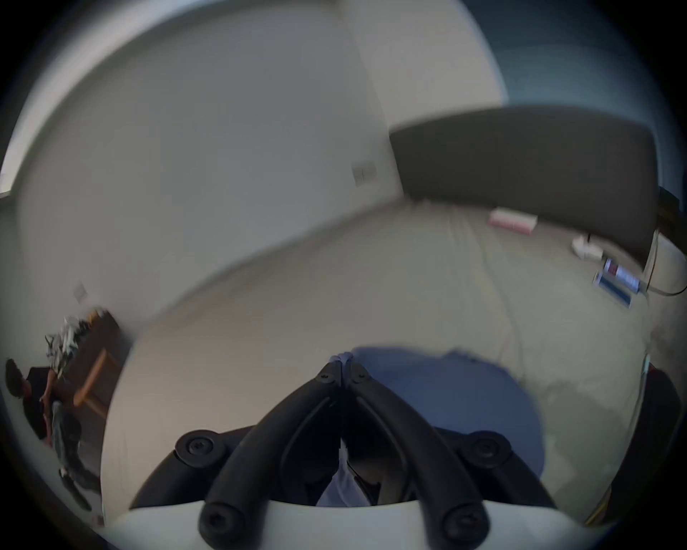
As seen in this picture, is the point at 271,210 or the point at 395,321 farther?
the point at 271,210

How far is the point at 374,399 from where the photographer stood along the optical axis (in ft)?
0.24

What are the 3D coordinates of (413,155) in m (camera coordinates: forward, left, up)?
(1.065, -0.429, 0.744)

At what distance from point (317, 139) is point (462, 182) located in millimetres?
840

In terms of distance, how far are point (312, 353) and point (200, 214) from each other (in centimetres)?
98.2

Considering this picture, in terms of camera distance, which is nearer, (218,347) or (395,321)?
(395,321)

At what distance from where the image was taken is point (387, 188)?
1.30 m

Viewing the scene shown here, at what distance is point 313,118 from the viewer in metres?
0.94

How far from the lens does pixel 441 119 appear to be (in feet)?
2.46

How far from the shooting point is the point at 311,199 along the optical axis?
1129mm

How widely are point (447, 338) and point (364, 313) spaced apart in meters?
0.21

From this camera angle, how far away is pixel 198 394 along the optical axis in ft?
1.24

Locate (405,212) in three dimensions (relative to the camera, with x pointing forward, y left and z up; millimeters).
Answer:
(1049, -339, 346)

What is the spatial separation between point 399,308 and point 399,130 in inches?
46.01

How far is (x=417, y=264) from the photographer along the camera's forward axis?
60.5cm

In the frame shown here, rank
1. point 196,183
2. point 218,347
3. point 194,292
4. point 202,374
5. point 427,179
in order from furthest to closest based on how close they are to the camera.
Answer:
1. point 427,179
2. point 194,292
3. point 196,183
4. point 218,347
5. point 202,374

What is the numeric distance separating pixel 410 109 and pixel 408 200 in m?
0.61

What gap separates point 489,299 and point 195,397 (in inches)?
30.19

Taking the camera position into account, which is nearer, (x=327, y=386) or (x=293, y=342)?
(x=327, y=386)

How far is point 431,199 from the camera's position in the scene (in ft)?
3.74

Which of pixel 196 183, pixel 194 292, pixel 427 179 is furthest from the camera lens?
pixel 427 179

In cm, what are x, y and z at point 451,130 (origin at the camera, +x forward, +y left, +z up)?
(74.3, -52.9, 71.8)

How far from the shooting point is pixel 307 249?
98.0cm
